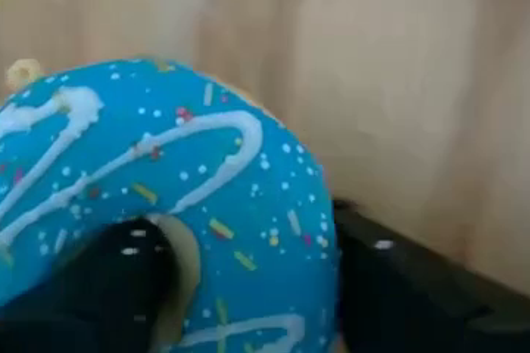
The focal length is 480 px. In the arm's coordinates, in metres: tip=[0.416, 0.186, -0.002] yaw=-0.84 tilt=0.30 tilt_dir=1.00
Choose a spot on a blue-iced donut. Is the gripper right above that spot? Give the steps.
Blue-iced donut: at (237, 202)
Spot straight below the gripper: (242, 218)
Offset right in the image ≈ -0.001 m
Offset up in the image ≈ 0.009 m
Image right, in the arm's axes = (cos(yaw), sin(yaw)) = (cos(-0.84), sin(-0.84)) = (0.667, -0.745)
Image up, in the arm's axes = (-sin(yaw), cos(yaw)) = (0.745, 0.667)
Move = offset right × image right + offset up × image up = -0.001 × (0.667, -0.745) + 0.009 × (0.745, 0.667) = (0.006, 0.007) m
New position = tip + move = (0.416, 0.186) + (0.006, 0.007) = (0.422, 0.193) m
Distance to move = √(0.006² + 0.007²) = 0.009 m
Lined up (within 0.02 m)? 0.009 < 0.02, so yes
